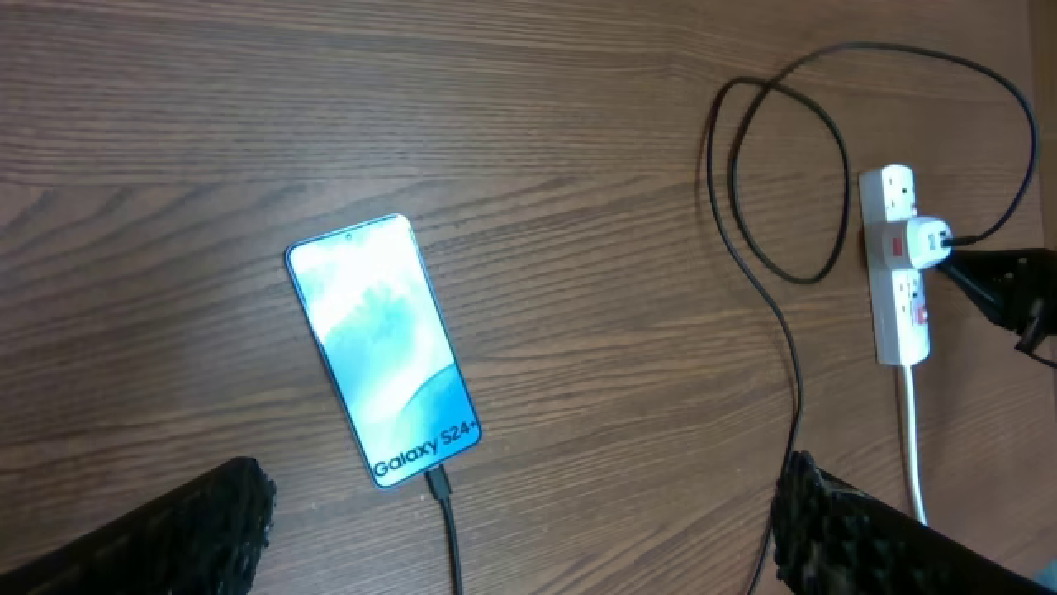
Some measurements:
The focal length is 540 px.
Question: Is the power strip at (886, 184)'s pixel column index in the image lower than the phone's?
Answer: No.

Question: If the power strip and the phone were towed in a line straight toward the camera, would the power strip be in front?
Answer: No.

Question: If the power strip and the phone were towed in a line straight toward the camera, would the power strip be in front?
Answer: No.

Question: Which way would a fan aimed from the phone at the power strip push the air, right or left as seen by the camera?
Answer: Right.

